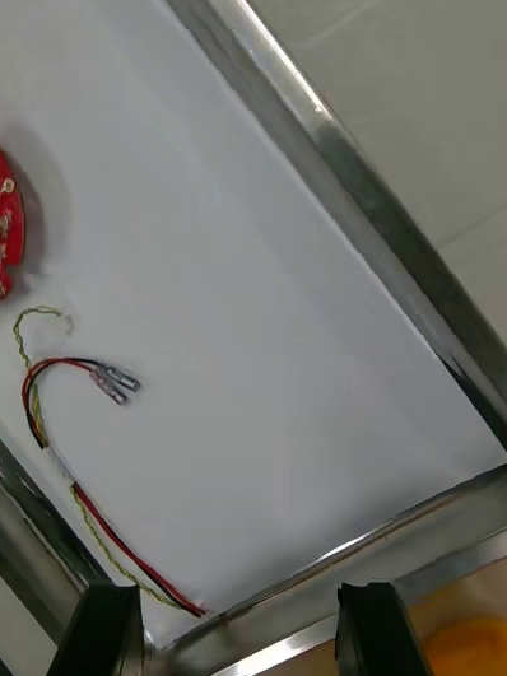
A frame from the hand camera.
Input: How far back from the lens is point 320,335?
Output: The depth is 222mm.
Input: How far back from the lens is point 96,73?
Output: The depth is 221mm.
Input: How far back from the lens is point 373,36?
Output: The depth is 199mm.
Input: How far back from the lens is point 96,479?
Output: The depth is 259mm.
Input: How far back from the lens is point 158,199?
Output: The depth is 225mm.
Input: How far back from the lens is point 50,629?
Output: The depth is 249mm.
